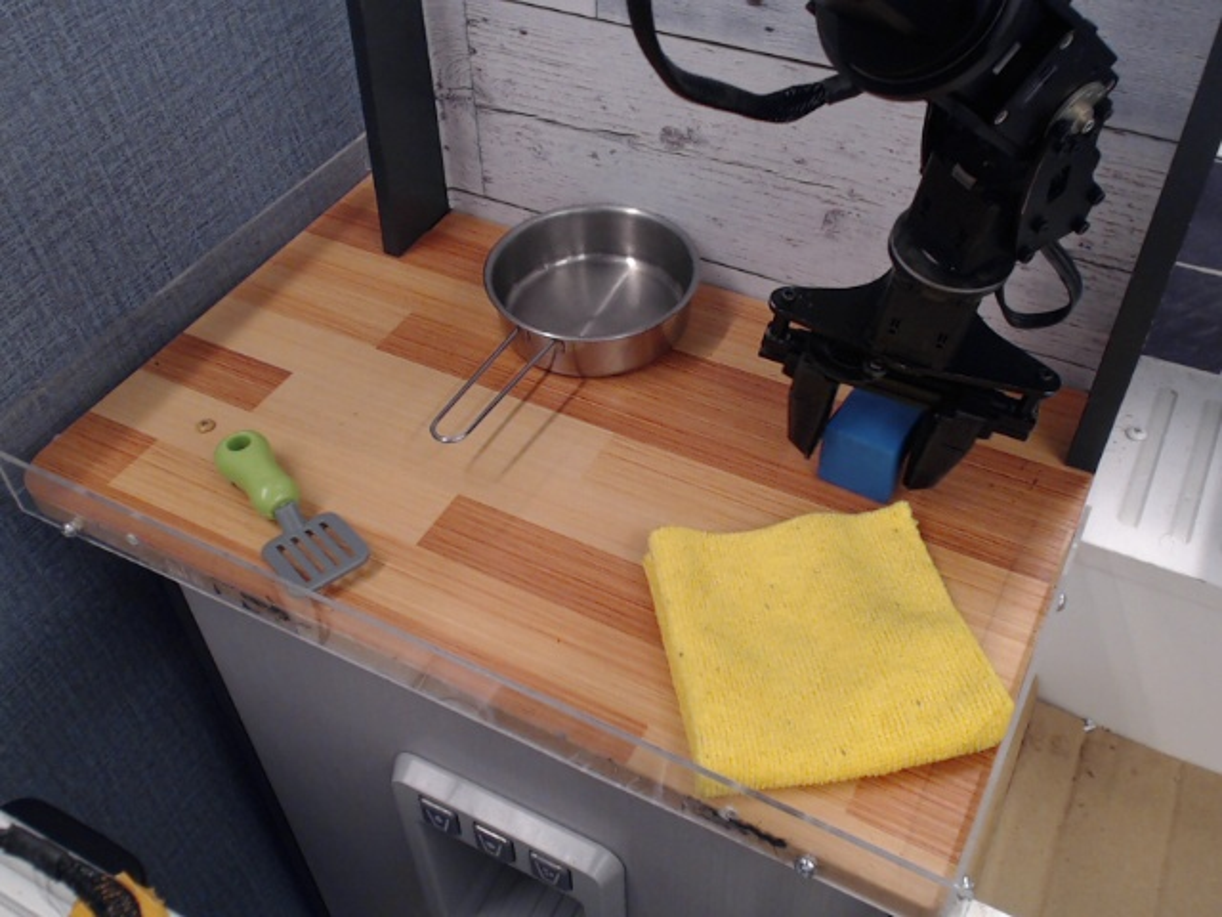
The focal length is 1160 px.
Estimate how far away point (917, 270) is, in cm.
36.4
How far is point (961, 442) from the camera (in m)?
0.420
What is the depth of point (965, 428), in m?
0.414
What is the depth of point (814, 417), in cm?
43.7
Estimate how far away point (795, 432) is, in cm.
44.9
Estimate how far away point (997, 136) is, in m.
0.299
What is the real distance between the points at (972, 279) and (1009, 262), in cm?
1.6
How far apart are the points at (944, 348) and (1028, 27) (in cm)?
13.1
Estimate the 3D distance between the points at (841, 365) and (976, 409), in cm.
5.0
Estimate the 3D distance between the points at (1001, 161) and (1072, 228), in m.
0.035
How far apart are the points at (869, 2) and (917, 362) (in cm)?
19.1
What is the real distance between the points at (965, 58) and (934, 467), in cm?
21.0
